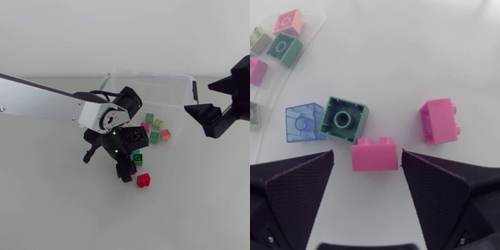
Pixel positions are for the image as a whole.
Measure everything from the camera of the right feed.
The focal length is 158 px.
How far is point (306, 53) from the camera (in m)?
0.163
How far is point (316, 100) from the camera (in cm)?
15.1
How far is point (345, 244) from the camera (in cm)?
12.2
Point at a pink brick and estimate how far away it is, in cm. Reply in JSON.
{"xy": [377, 149], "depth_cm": 10.5}
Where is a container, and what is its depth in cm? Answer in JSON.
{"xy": [282, 89], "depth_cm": 16.0}
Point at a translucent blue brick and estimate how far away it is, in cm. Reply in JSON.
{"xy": [305, 123], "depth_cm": 12.6}
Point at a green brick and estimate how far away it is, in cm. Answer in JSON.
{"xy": [344, 120], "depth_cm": 12.9}
